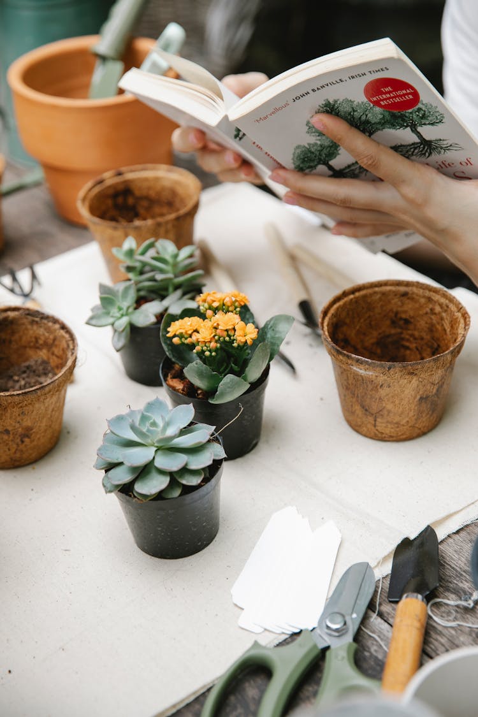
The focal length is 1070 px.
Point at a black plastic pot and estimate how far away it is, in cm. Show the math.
Location: (176, 519)
Endpoints: (132, 535), (218, 505)
Apparent size = sqrt((218 - 132)**2 + (535 - 505)**2) = 91 px
Actual size ~ 6.3 cm
Distance from the camera = focal length * actual size / apparent size = 1070 * 6.3 / 91 = 74.1 cm
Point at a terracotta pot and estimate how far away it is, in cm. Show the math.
Location: (81, 118)
Endpoints: (30, 52), (119, 166)
Apparent size = sqrt((119 - 30)**2 + (166 - 52)**2) = 145 px
Actual size ~ 14.8 cm
Distance from the camera = focal length * actual size / apparent size = 1070 * 14.8 / 145 = 109.2 cm
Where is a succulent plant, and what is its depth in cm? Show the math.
Location: (223, 344)
Endpoints: (161, 341), (280, 344)
Apparent size = sqrt((280 - 161)**2 + (344 - 341)**2) = 119 px
Actual size ~ 8.8 cm
Distance from the camera = focal length * actual size / apparent size = 1070 * 8.8 / 119 = 79.1 cm
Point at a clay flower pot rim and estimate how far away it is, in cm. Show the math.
Location: (398, 286)
Endpoints: (318, 319), (470, 316)
Apparent size = sqrt((470 - 318)**2 + (319 - 316)**2) = 152 px
Actual size ~ 12.0 cm
Distance from the camera = focal length * actual size / apparent size = 1070 * 12.0 / 152 = 84.5 cm
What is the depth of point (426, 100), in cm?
75.2
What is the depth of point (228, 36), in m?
1.476
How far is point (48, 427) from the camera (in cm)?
83.5
